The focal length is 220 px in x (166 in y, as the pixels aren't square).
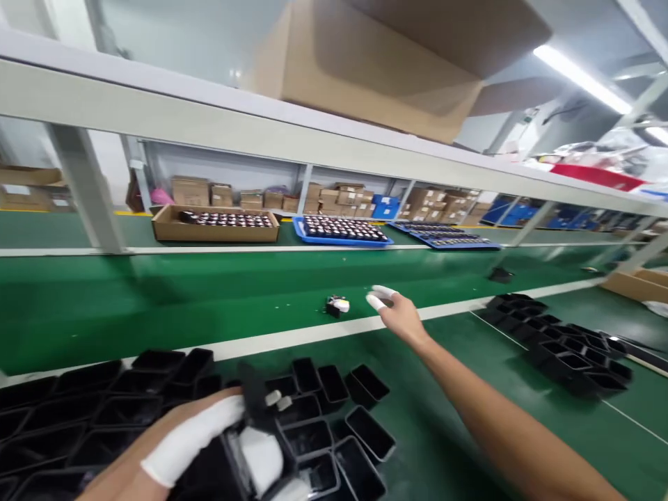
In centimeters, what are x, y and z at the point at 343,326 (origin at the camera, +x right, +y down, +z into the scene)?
(1.8, 20.8, 45.8)

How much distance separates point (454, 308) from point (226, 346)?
0.590 m

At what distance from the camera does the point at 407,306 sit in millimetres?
380

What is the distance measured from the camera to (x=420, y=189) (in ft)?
13.911

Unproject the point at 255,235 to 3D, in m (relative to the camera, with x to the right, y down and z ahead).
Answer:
(-0.290, -0.071, 0.769)

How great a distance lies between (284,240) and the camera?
851mm

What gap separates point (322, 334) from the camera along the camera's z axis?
16.89 inches

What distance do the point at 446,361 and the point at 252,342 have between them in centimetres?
31.0

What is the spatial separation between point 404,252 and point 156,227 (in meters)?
0.999

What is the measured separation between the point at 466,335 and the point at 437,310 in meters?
0.100

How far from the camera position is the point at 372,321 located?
483 mm

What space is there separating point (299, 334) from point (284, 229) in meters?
0.664

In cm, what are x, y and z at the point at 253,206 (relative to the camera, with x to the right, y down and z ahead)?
(-110.8, -79.1, 286.1)

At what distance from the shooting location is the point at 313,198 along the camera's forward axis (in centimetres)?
319.9

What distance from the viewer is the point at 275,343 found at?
15.44 inches

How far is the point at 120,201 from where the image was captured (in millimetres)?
2302

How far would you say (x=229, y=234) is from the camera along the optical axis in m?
0.730
